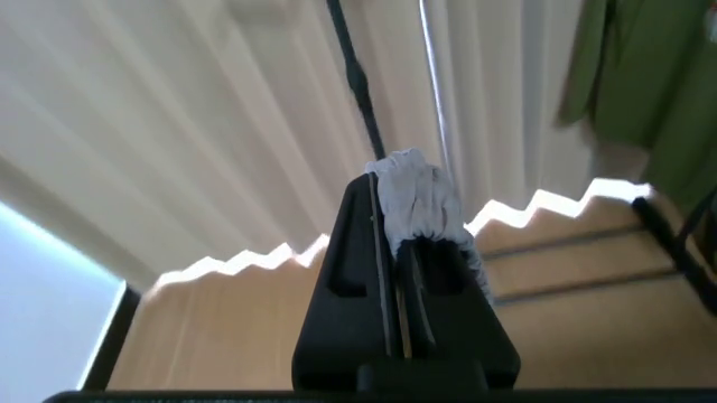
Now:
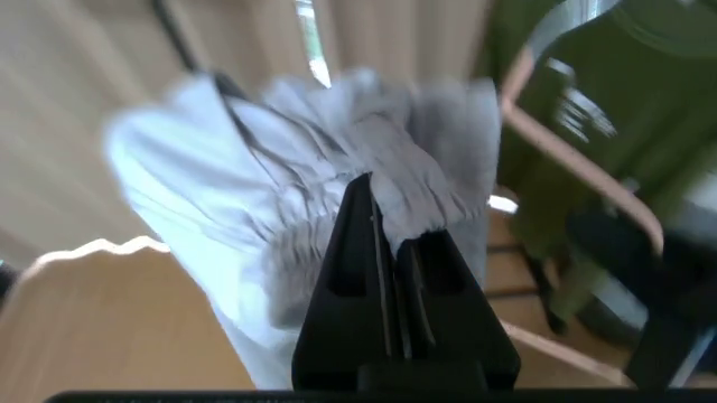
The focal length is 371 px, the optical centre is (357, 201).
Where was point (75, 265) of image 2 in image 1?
[190, 287]
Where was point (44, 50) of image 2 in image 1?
[189, 68]
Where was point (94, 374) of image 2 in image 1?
[214, 386]
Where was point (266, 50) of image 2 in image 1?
[375, 42]
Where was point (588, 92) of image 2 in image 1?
out of view
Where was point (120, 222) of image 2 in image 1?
[230, 237]
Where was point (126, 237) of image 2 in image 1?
[233, 254]
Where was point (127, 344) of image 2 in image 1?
[241, 356]
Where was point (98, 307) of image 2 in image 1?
[211, 323]
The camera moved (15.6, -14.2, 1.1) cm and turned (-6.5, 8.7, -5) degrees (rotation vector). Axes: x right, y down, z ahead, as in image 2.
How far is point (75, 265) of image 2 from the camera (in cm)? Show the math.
Same point in image 1: (190, 287)
Lens distortion: small
With the camera's turn undone = (190, 287) rotated by (6.5, -8.7, 5) degrees = (115, 231)
Shift in x = 115 - 75 = 40 px
Pixels from centre = 115 - 357 = -242 px
Depth = (focal length · move right - pixels from centre · move ahead) / shift = (371 · 15.6 - (-242) · 1.1) / 40 = (5787.6 - (-266.2)) / 40 = 6053.8 / 40 = 151.3 cm
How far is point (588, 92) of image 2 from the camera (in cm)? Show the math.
Same point in image 1: out of view, so can't triangulate
Depth by eye ≈ 55.3 cm
